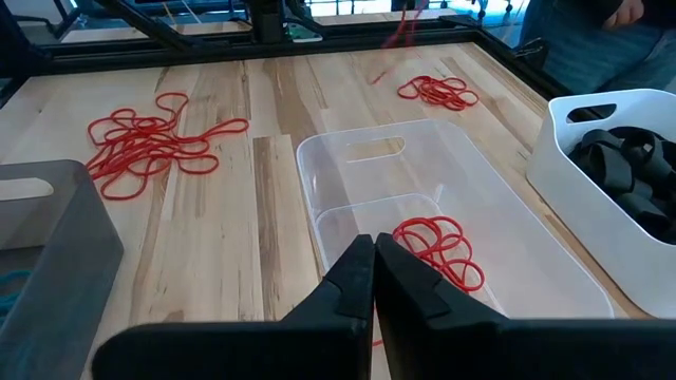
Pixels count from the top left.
Euclidean distance the surface at (561,86) to the surface at (262,34) (m):
0.450
farther of the surface at (262,34) and the surface at (651,182):
surface at (262,34)
depth to the surface at (426,295) (m):
0.065
the surface at (136,227) depth (from camera) (m):
0.306
the surface at (637,148) depth (from camera) (m):
0.306
